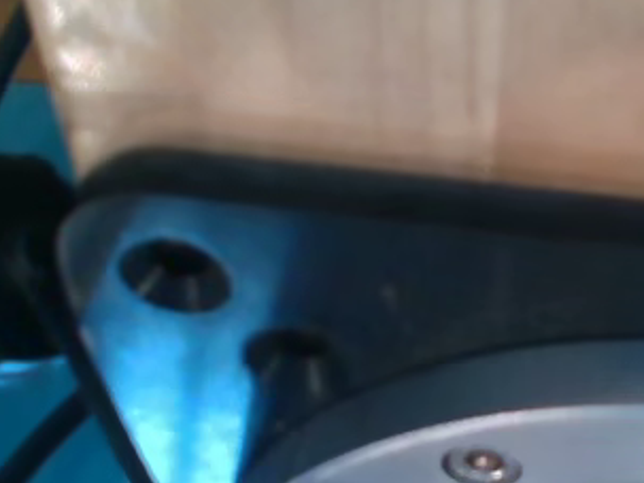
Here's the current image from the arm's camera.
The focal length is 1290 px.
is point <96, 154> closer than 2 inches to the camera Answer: No.
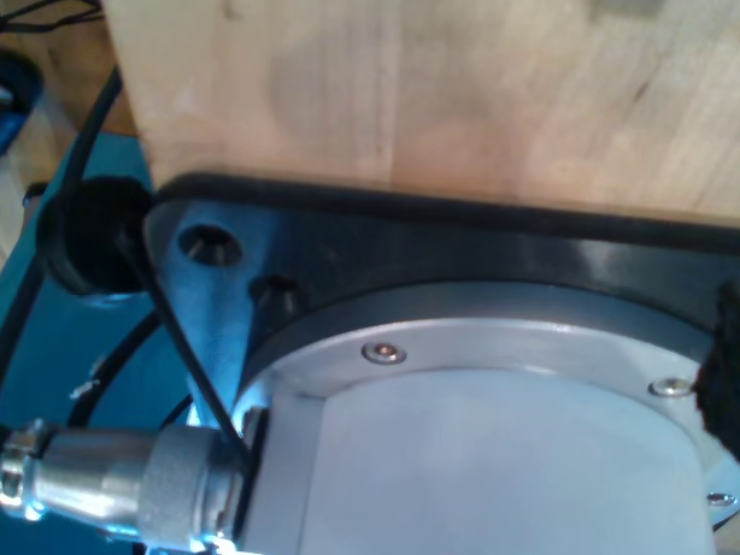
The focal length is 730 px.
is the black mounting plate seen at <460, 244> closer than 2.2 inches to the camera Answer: No.
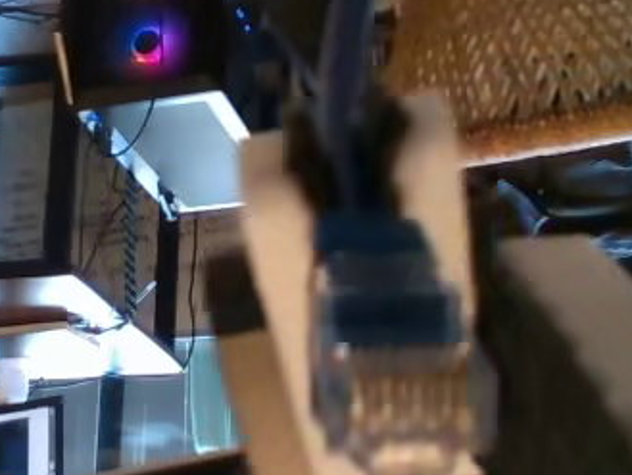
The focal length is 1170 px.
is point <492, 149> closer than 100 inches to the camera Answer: Yes.
